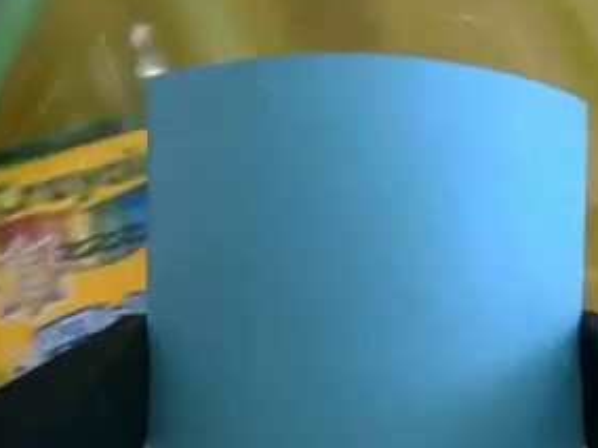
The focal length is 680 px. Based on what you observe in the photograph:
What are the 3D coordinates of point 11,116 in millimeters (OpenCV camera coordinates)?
(-93, -35, 221)

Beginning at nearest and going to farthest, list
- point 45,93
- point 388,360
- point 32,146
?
point 388,360
point 32,146
point 45,93

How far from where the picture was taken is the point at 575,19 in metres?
0.248

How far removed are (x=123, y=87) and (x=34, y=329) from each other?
0.299 ft

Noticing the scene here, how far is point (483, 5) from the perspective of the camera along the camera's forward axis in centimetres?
24.7

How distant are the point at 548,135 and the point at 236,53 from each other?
159 millimetres

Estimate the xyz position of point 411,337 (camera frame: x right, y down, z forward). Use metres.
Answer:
(0.014, 0.014, 0.082)

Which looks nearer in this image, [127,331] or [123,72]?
[127,331]

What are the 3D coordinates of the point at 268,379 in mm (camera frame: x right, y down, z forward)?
(-4, 19, 84)

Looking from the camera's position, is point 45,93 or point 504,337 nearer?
point 504,337

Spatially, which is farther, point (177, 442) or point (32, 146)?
point (32, 146)

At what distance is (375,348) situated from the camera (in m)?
0.082

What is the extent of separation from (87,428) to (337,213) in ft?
0.127

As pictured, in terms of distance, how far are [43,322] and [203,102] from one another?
10.6 centimetres

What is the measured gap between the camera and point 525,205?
0.088 m

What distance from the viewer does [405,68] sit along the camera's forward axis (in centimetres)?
8.3

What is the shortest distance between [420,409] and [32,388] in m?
0.045

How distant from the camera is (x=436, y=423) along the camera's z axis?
3.23 inches

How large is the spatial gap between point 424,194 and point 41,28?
19.2 centimetres

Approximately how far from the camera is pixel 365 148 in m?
0.082

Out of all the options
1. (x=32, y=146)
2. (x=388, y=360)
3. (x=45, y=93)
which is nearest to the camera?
(x=388, y=360)

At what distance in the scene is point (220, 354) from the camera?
0.285ft

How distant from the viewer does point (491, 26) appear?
24.5 centimetres
